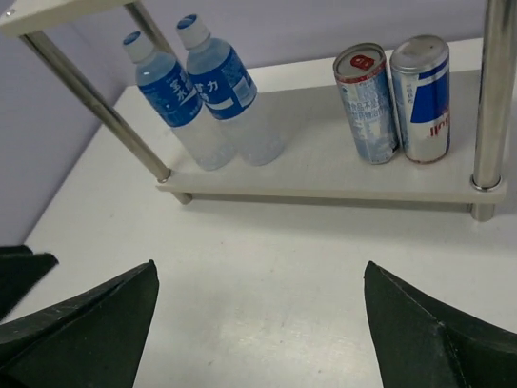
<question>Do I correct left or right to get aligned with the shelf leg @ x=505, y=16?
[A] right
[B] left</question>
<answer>[A]</answer>
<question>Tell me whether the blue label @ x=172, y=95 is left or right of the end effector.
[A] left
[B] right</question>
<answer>[A]</answer>
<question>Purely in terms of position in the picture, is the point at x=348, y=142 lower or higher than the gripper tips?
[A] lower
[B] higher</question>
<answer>[B]</answer>
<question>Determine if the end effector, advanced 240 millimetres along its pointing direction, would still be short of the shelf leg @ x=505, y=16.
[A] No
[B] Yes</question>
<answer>[A]</answer>
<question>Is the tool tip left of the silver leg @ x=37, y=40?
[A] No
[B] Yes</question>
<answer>[A]</answer>
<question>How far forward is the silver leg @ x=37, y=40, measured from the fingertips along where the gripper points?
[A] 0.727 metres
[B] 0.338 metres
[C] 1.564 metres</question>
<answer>[B]</answer>
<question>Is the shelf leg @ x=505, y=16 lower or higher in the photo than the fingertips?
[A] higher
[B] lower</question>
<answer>[A]</answer>
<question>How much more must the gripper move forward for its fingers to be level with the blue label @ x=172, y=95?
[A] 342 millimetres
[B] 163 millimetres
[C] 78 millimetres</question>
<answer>[A]</answer>
